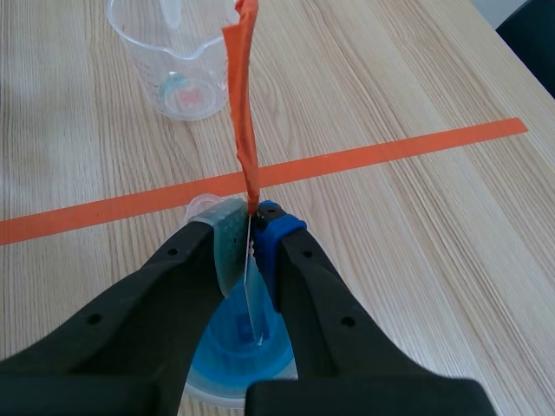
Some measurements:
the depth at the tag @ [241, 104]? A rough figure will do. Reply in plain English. Somewhere near 11 cm.
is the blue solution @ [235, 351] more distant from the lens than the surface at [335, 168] nope
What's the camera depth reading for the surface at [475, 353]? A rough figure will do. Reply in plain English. 24 cm.
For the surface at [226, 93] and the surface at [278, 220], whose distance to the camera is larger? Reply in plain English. That's the surface at [226, 93].
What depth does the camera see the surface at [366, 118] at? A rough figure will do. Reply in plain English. About 33 cm from the camera.
